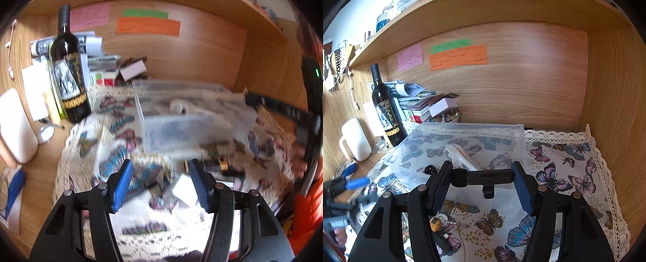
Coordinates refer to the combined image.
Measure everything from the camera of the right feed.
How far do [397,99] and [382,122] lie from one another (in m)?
0.088

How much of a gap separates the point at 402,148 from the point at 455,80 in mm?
279

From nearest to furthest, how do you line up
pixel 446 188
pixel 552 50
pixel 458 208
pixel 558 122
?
pixel 446 188 < pixel 458 208 < pixel 552 50 < pixel 558 122

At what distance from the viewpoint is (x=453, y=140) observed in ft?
1.156

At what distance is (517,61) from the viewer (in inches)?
11.82

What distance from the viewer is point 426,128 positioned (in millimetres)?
369

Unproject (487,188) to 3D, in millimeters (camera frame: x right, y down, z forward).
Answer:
(6, 55, 113)

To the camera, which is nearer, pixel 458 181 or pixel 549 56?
pixel 458 181

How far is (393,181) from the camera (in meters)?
0.225

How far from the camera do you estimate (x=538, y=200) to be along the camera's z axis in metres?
0.064

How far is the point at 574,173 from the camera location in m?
0.204

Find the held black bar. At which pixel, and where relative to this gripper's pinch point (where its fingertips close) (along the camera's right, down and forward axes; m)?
[484, 177], offset (0.002, 0.003, -0.023)

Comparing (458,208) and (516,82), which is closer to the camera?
(458,208)

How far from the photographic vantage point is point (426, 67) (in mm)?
374

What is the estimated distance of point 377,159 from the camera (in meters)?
0.310

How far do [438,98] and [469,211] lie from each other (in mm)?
325

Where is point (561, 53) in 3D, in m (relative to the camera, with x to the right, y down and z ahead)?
(0.227, -0.226, 0.241)

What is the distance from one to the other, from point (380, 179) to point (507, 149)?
339mm

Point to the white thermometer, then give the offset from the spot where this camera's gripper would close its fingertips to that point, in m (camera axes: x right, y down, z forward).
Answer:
(460, 157), offset (-0.042, 0.011, 0.112)
